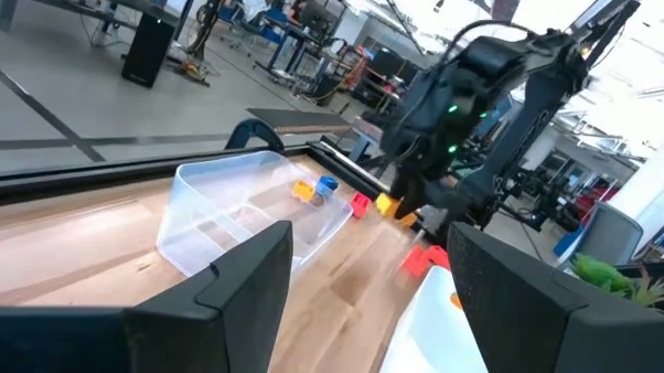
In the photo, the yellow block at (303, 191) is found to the left of the gripper.
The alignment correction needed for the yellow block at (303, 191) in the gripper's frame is 2.7 inches to the left and 5.2 inches down.
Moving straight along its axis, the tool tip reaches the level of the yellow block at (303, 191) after 14.3 inches.
